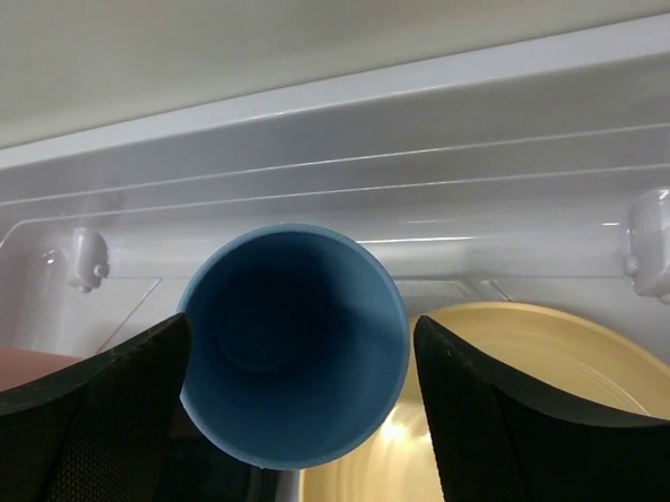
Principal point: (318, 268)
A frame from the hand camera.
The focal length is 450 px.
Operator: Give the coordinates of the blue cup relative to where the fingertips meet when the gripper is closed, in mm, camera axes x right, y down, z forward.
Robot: (-4, 2, 58)
